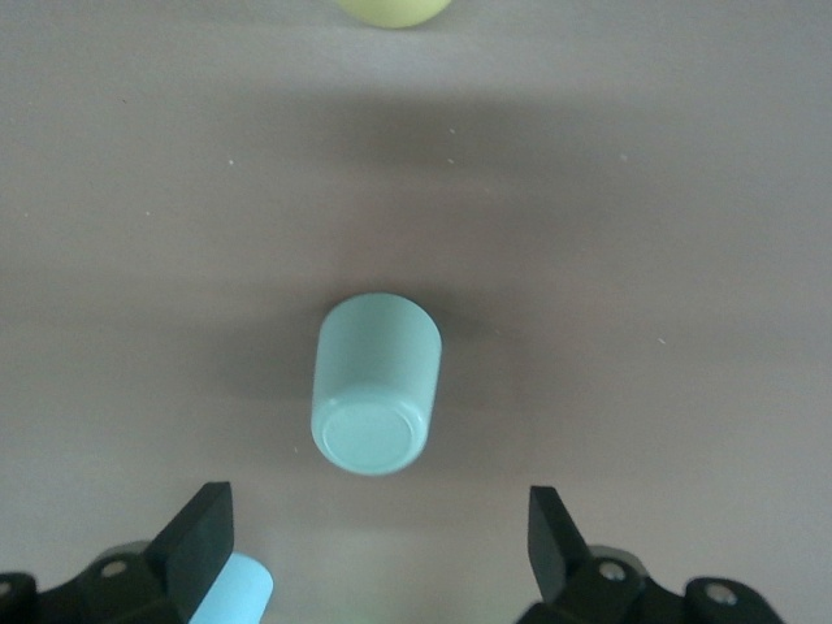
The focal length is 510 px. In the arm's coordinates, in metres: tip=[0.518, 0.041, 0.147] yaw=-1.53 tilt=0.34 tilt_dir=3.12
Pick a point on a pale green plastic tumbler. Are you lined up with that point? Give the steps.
Pale green plastic tumbler: at (380, 343)
Spot straight below the gripper: (402, 318)
Offset right in the image ≈ -0.011 m
Offset up in the image ≈ -0.004 m
Image right, in the arm's axes = (cos(yaw), sin(yaw)) = (cos(-1.53), sin(-1.53)) = (0.041, -0.999)
Image up, in the arm's axes = (-sin(yaw), cos(yaw)) = (0.999, 0.041)
Move = offset right × image right + offset up × image up = -0.011 × (0.041, -0.999) + (-0.004) × (0.999, 0.041) = (-0.004, 0.011) m
Target = tip + move = (0.518, 0.041) + (-0.004, 0.011) = (0.514, 0.052) m
Distance to move = √((-0.004)² + 0.011²) = 0.012 m
Lined up (within 0.02 m)? 0.012 < 0.02, so yes
